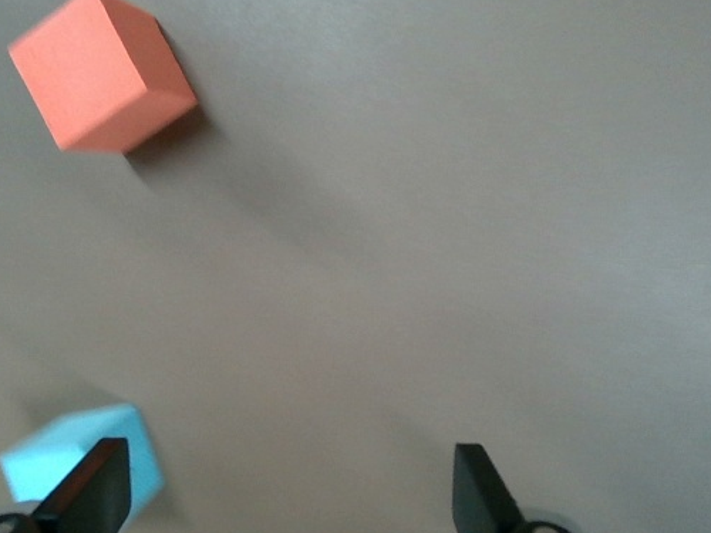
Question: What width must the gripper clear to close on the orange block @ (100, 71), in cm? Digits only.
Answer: 8.0

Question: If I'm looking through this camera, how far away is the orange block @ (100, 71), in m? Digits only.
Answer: 0.280

